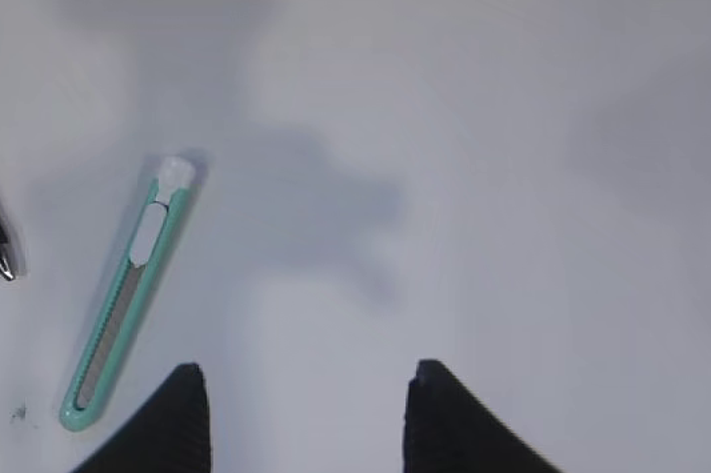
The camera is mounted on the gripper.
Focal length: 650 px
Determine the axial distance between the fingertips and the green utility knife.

approximately 15.3 centimetres

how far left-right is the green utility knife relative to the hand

7.9 centimetres to the left

